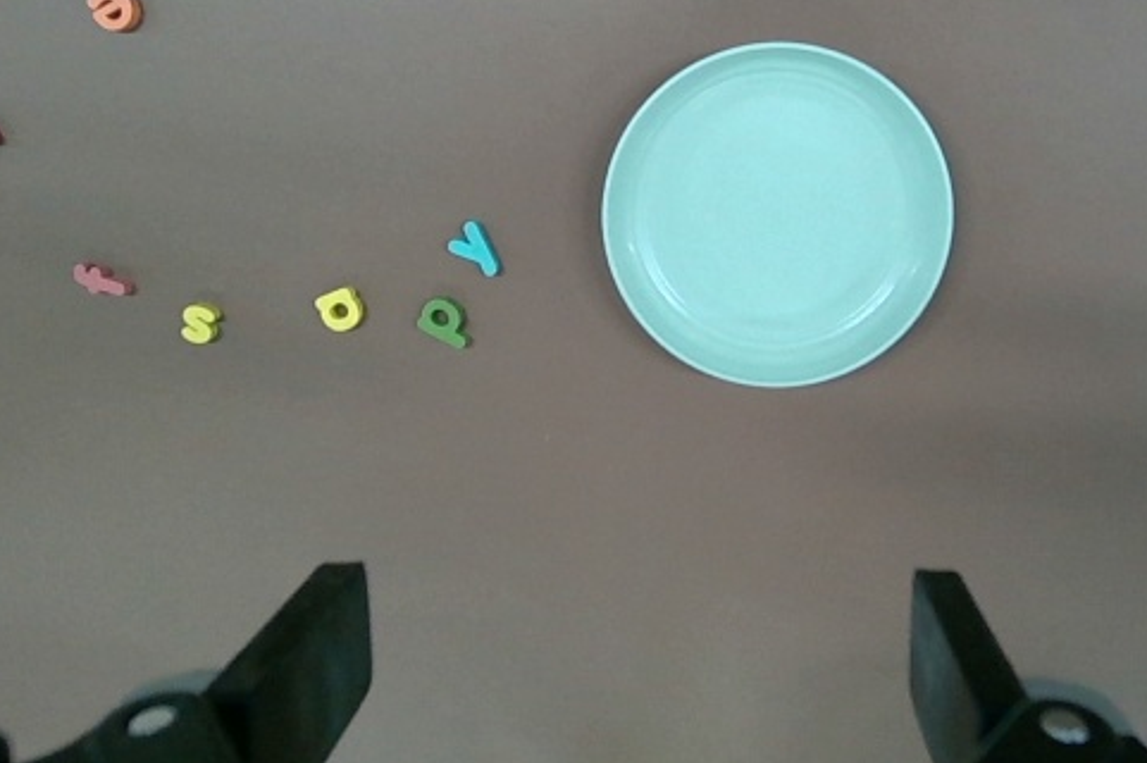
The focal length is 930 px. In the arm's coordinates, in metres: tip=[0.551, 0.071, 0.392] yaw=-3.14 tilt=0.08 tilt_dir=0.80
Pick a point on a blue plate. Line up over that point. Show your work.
Blue plate: pixel (780, 189)
Where the gripper would land: (723, 238)
Gap right in the picture ~ 0.034 m
Gap up in the picture ~ 0.029 m
Picture right, in the arm's axes = (cos(yaw), sin(yaw)) = (cos(-3.14), sin(-3.14)) = (-1.000, -0.002)
Picture up, in the arm's axes = (-sin(yaw), cos(yaw)) = (0.002, -1.000)
Move = gap right * picture right + gap up * picture up = 0.034 * (-1.000, -0.002) + 0.029 * (0.002, -1.000) = (-0.034, -0.029) m
Goal = tip + move = (0.551, 0.071) + (-0.034, -0.029) = (0.517, 0.042) m
Length of the move = sqrt((-0.034)**2 + (-0.029)**2) = 0.045 m
Lined up already (within 0.02 m)? 0.045 >= 0.02, so no
